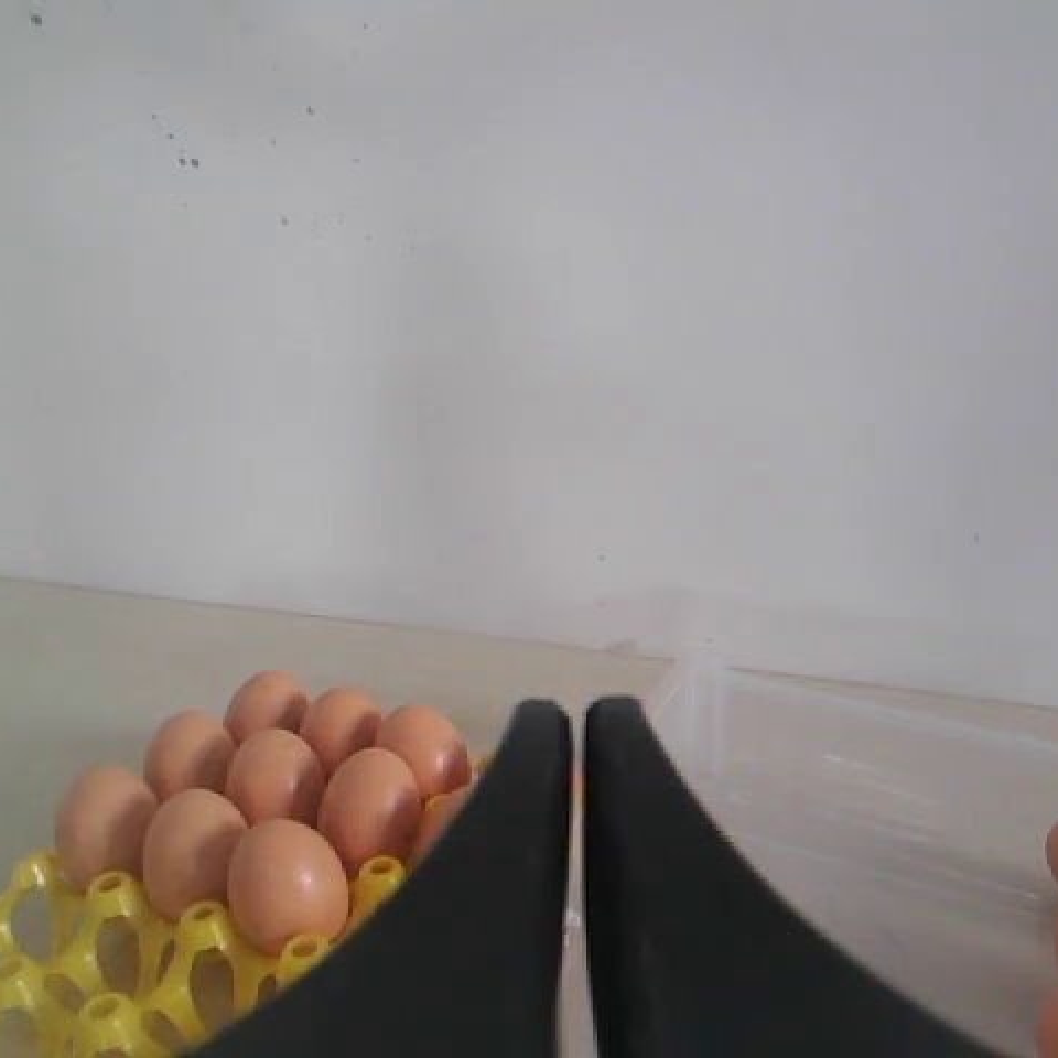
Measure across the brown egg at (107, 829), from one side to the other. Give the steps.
True size ≈ 3.8 cm
Opposite edges: (55, 816), (142, 839)
Apparent size = sqrt((142 - 55)^2 + (839 - 816)^2) = 90 px
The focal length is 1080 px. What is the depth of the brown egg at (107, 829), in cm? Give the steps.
Distance from the camera = focal length * true size / apparent size = 1080 * 3.8 / 90 = 45.6 cm
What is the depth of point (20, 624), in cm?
81.4
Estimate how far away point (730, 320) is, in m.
0.633
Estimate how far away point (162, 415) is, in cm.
78.2
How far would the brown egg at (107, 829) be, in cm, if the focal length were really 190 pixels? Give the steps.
Distance from the camera = focal length * true size / apparent size = 190 * 3.8 / 90 = 8.0 cm
